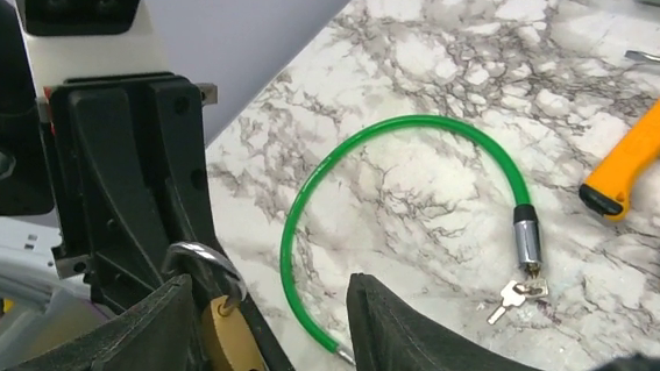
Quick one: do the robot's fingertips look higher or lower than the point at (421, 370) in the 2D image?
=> Higher.
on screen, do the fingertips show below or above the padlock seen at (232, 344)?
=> Above.
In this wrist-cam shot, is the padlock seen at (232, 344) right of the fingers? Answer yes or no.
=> No.
